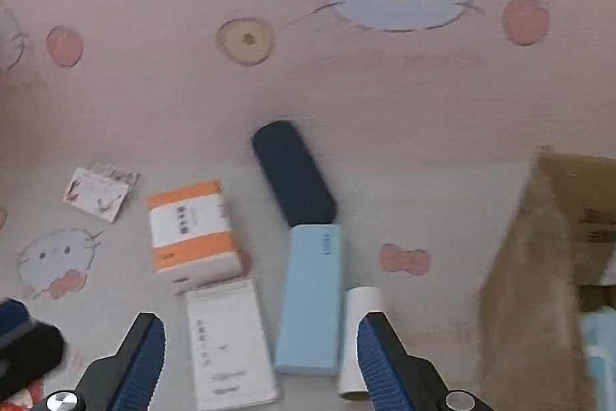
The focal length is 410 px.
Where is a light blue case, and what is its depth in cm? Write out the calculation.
Position in the image: (310, 329)
Endpoints: (284, 298), (341, 300)
Apparent size = √((341 − 284)² + (300 − 298)²) = 57 px
Physical size ≈ 5.5 cm
Depth = focal length × physical size ÷ apparent size = 410 × 5.5 ÷ 57 = 39.6 cm
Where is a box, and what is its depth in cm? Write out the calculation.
Position in the image: (194, 251)
Endpoints: (153, 247), (230, 226)
Apparent size = √((230 − 153)² + (247 − 226)²) = 80 px
Physical size ≈ 8.5 cm
Depth = focal length × physical size ÷ apparent size = 410 × 8.5 ÷ 80 = 43.6 cm
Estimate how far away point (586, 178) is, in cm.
23.2
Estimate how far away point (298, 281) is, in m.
0.399
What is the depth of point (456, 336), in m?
0.359
